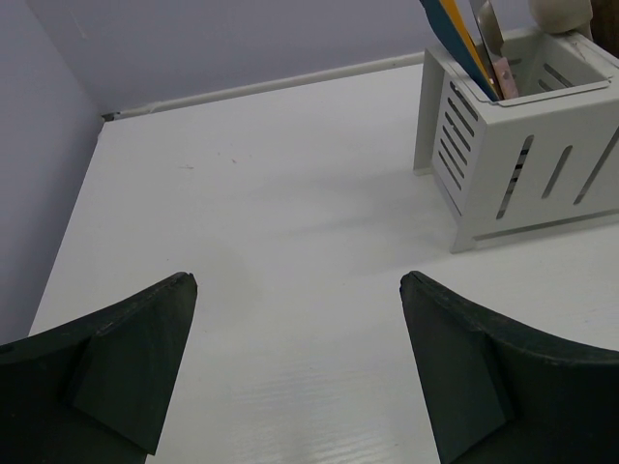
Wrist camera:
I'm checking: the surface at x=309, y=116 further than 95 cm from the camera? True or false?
false

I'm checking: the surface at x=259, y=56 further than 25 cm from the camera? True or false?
true

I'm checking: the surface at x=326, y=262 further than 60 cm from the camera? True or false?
false

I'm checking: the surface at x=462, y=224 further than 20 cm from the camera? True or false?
true

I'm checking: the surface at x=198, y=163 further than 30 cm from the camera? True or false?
true

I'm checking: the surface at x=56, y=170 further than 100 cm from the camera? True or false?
false

